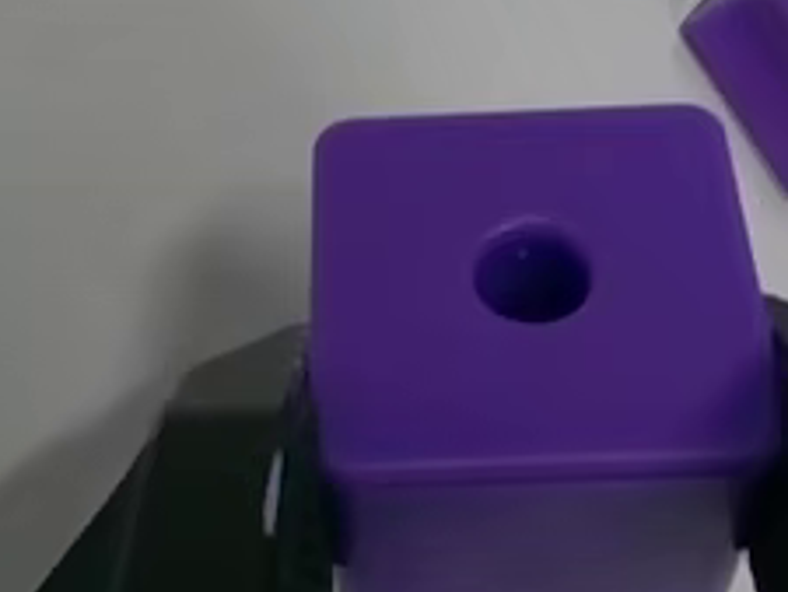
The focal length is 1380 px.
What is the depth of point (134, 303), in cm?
10.9
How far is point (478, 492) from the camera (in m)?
0.084
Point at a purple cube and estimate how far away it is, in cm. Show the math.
Pixel: (530, 369)
Opposite edges: (314, 389), (772, 367)
Apparent size = √((772 − 314)² + (389 − 367)²) = 459 px
Actual size ≈ 2.9 cm
Depth = focal length × actual size / apparent size = 1380 × 2.9 / 459 = 8.7 cm
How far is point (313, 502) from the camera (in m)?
0.082
